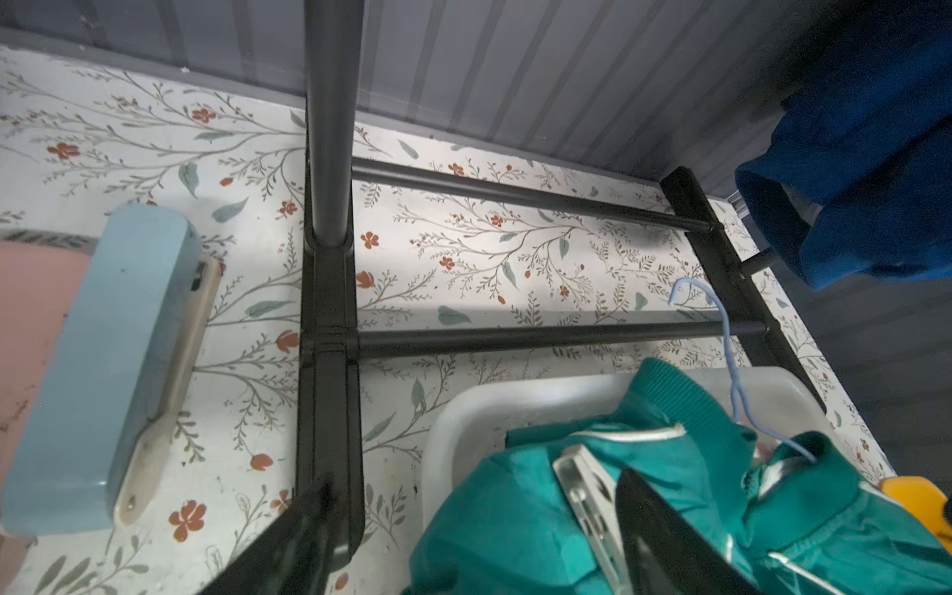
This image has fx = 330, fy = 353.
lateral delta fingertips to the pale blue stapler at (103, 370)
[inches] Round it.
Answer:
Left: 7 in.
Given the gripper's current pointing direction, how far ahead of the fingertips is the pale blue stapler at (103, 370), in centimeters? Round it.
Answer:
6 cm.
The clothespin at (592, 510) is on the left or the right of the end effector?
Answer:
Right.
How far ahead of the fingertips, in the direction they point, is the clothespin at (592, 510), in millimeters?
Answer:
14 mm.
